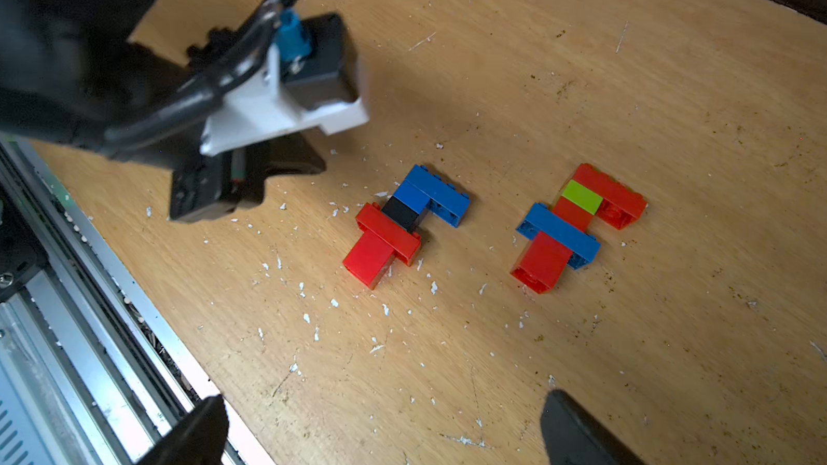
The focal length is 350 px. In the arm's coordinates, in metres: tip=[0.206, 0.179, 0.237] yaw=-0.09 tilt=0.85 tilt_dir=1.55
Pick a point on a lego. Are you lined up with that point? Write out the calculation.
Lego: pixel (450, 202)
Where the gripper would land if it went straight down: (395, 380)
Error right in the image ≈ 0.052 m
Error up in the image ≈ 0.143 m
Image right, in the arm's axes = (cos(yaw), sin(yaw)) = (cos(-0.09), sin(-0.09)) = (0.996, -0.090)
Image up, in the arm's axes = (-sin(yaw), cos(yaw)) = (0.090, 0.996)
Move = error right × image right + error up × image up = 0.052 × (0.996, -0.090) + 0.143 × (0.090, 0.996) = (0.065, 0.138) m
New position = tip + move = (0.206, 0.179) + (0.065, 0.138) = (0.271, 0.317) m
Distance to move = √(0.065² + 0.138²) = 0.153 m
Lined up (within 0.02 m)? 0.153 ≥ 0.02, so no
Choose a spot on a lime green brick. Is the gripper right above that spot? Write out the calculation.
Lime green brick: pixel (578, 193)
Where the gripper would land if it went straight down: (395, 380)
Error right in the image ≈ 0.167 m
Error up in the image ≈ 0.148 m
Image right, in the arm's axes = (cos(yaw), sin(yaw)) = (cos(-0.09), sin(-0.09)) = (0.996, -0.090)
Image up, in the arm's axes = (-sin(yaw), cos(yaw)) = (0.090, 0.996)
Move = error right × image right + error up × image up = 0.167 × (0.996, -0.090) + 0.148 × (0.090, 0.996) = (0.180, 0.132) m
New position = tip + move = (0.206, 0.179) + (0.180, 0.132) = (0.386, 0.311) m
Distance to move = √(0.180² + 0.132²) = 0.223 m
Lined up (within 0.02 m)? 0.223 ≥ 0.02, so no
